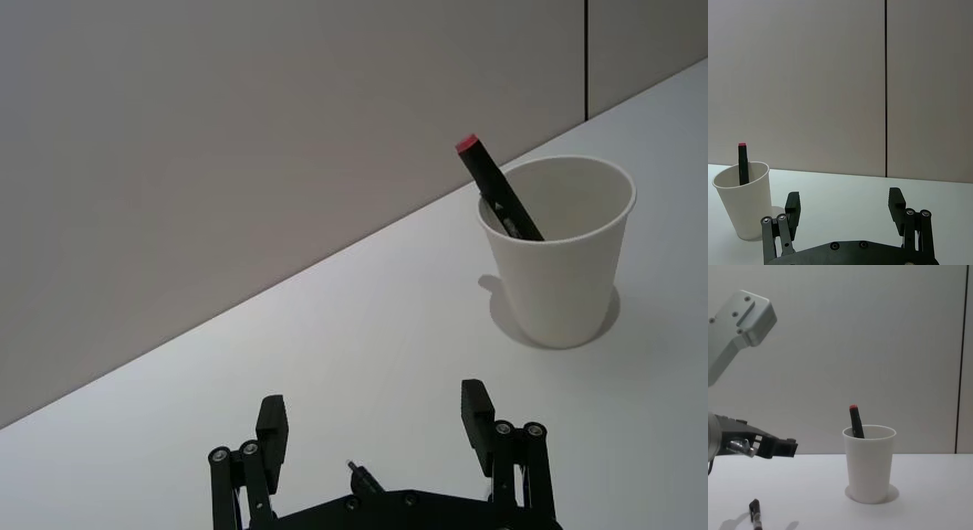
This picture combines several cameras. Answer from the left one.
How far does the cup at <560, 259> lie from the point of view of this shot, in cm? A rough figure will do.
24 cm.
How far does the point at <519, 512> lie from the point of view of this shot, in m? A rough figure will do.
0.12 m.
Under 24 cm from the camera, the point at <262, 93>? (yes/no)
No.
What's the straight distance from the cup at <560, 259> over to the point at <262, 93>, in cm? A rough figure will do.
27 cm.
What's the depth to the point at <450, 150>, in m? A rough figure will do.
0.46 m.
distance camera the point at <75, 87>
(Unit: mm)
312 mm.
